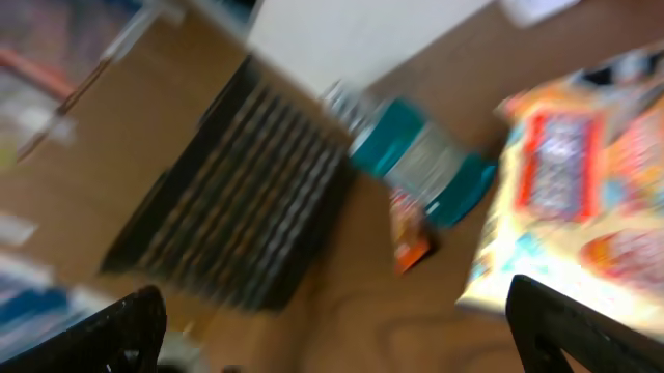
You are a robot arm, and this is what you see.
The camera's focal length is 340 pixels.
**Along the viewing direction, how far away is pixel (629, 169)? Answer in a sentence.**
Along the camera's viewing axis, pixel (629, 169) is 19.4cm out.

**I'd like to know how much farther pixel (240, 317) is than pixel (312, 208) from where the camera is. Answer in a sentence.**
The camera's distance to pixel (240, 317) is greater than its distance to pixel (312, 208) by 9.9cm.

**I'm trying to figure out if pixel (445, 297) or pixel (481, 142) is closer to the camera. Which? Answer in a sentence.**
Depth-wise, of pixel (445, 297) and pixel (481, 142), the nearer is pixel (445, 297).

